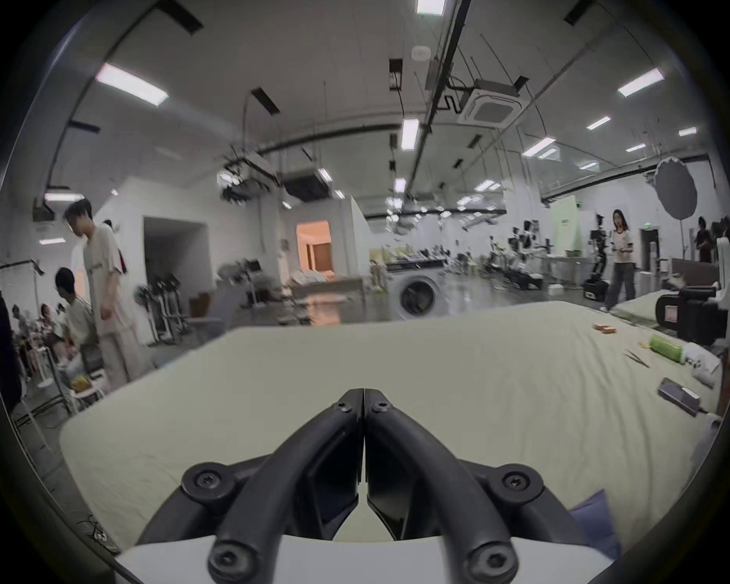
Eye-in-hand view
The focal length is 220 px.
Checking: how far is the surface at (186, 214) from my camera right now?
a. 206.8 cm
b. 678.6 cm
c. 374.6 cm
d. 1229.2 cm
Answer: c.
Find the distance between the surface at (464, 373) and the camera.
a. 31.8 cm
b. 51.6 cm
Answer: b.
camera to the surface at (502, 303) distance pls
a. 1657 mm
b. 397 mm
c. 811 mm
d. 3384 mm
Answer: d.
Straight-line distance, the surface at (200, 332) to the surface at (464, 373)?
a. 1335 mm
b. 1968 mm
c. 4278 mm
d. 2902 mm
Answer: a.
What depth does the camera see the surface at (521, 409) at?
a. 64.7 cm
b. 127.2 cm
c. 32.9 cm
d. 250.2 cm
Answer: c.
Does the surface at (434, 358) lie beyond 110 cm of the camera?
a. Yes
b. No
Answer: b.
